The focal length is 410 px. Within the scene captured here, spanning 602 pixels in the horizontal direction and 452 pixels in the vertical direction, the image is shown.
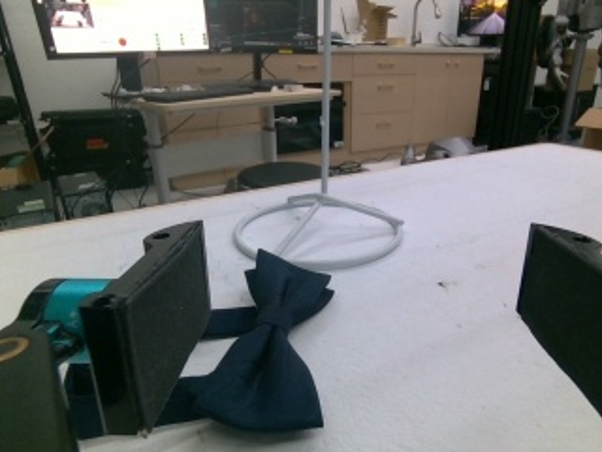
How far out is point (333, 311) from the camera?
0.766 ft

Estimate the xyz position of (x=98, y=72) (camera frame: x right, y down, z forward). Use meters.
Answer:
(-1.327, -1.010, 2.752)

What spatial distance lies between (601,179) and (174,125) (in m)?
2.318

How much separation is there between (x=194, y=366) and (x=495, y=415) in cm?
13.4

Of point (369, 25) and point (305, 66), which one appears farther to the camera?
point (369, 25)

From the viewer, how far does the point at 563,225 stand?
1.110 feet

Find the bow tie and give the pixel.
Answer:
[277, 351]

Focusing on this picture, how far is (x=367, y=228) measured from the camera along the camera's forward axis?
0.346m

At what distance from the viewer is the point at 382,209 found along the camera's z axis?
38.9 cm

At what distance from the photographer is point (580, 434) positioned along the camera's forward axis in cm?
15.1

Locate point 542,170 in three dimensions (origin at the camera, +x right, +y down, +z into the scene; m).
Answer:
(0.311, -0.071, 0.506)

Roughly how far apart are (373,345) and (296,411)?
0.064m

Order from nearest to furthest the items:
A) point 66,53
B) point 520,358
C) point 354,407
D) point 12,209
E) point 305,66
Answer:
point 354,407 → point 520,358 → point 12,209 → point 66,53 → point 305,66

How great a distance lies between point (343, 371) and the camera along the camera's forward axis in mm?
188

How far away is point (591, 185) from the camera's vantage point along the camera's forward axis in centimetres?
44.0

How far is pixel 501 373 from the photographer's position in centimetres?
18.2

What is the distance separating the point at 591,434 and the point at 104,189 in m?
1.661

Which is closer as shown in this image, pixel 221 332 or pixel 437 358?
pixel 437 358
